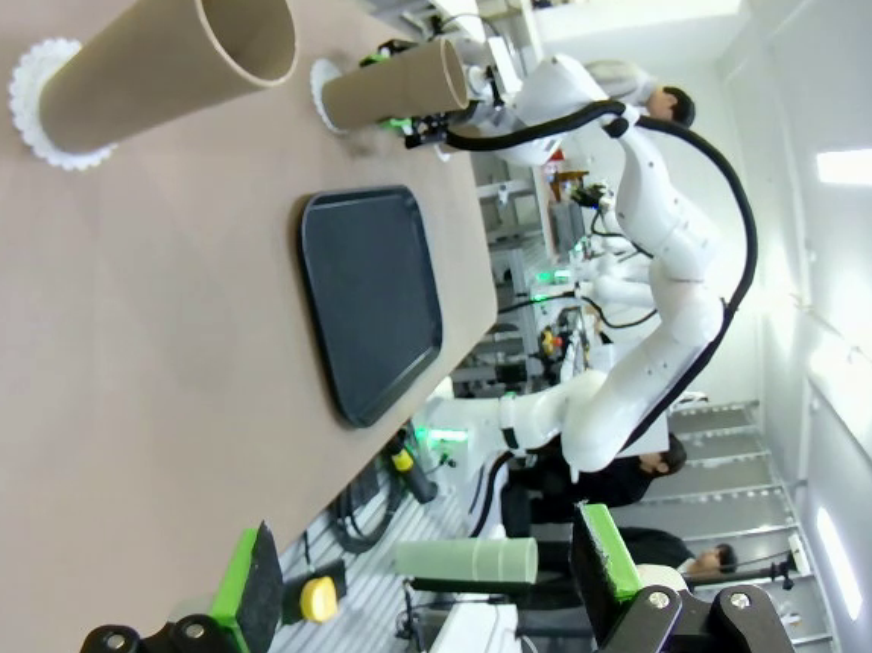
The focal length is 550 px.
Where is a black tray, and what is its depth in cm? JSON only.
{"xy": [366, 264], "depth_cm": 67.5}
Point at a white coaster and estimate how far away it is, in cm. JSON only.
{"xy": [38, 64], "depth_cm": 27.8}
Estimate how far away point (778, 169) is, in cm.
356.4
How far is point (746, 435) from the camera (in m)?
4.439
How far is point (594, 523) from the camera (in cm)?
11.1
